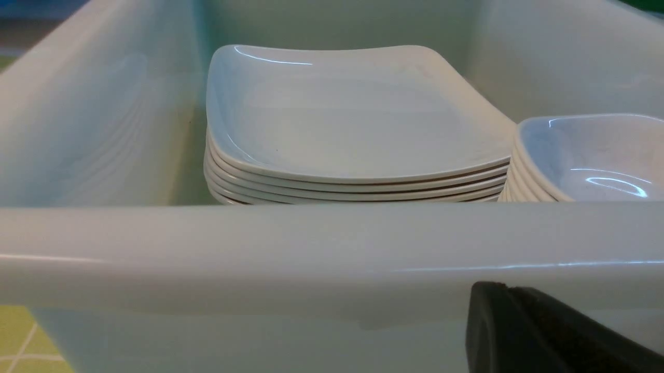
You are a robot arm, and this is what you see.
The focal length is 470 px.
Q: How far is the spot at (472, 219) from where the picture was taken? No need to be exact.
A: The range from the camera to the spot at (472, 219) is 5 in.
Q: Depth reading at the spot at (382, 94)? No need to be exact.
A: From the viewpoint of this photo, the spot at (382, 94) is 18 in away.
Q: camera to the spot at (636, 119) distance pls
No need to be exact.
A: The distance between the lens and the spot at (636, 119) is 11 in.
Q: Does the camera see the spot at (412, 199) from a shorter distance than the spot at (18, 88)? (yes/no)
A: No.
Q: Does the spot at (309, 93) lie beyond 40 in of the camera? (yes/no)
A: No.
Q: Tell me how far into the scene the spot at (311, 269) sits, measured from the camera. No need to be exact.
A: The spot at (311, 269) sits 5 in from the camera.
